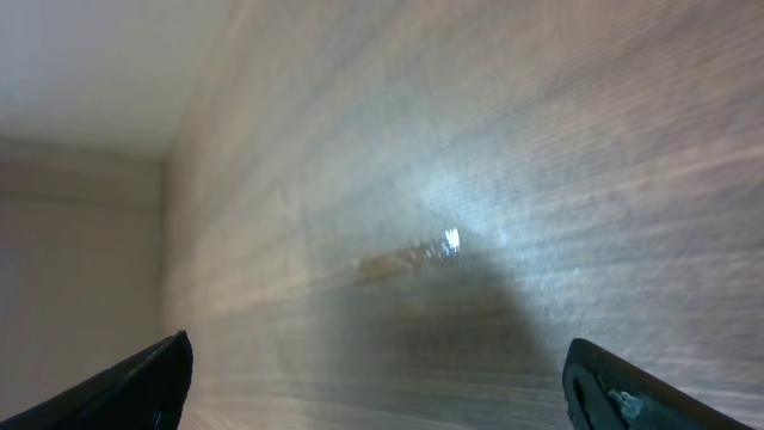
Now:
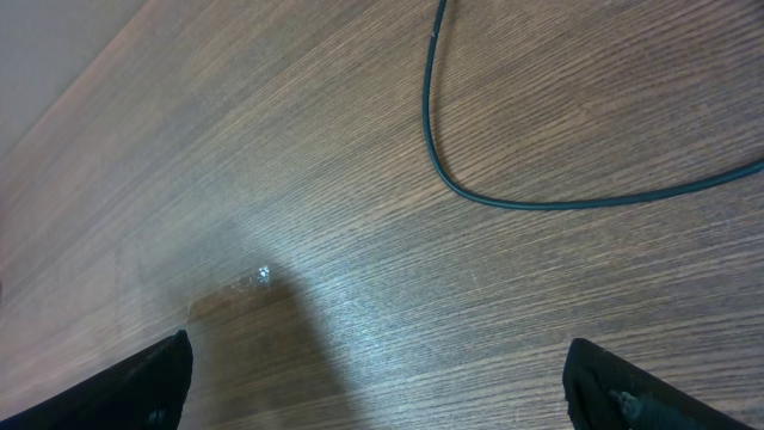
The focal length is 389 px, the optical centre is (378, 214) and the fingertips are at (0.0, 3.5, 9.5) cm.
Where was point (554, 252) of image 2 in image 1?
out of view
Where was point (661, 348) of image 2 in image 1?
out of view
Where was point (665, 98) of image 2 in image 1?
out of view
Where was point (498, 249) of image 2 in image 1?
out of view
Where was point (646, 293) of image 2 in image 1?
out of view
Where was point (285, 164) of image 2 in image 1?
[490, 83]
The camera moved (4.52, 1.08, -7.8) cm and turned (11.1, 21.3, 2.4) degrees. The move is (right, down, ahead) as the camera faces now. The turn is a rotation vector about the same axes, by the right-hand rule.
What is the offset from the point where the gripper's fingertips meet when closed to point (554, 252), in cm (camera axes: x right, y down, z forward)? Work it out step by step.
Same point in image 1: out of view, so can't triangulate
Depth by eye ≈ 17.7 cm
Right of the camera = (x − centre x) × depth ÷ focal length = (554 − 378) × 17.7 ÷ 389 = 8.0 cm
Down from the camera = (y − centre y) × depth ÷ focal length = (252 − 214) × 17.7 ÷ 389 = 1.7 cm
Offset = (right, down, depth) − fingertips = (8.0, 1.7, 17.7) − (0.0, 3.5, 9.5) = (8.0, -1.8, 8.2) cm
Would closing now pinch that exact spot? no
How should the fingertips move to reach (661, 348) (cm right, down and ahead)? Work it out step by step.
Same point in image 1: out of view, so can't triangulate
Depth by eye ≈ 15.0 cm
Right of the camera ≈ 11.1 cm
Down from the camera ≈ 5.2 cm
Offset = (right, down, depth) − fingertips = (11.1, 5.2, 15.0) − (0.0, 3.5, 9.5) = (11.1, 1.7, 5.5) cm
Would closing now pinch that exact spot? no
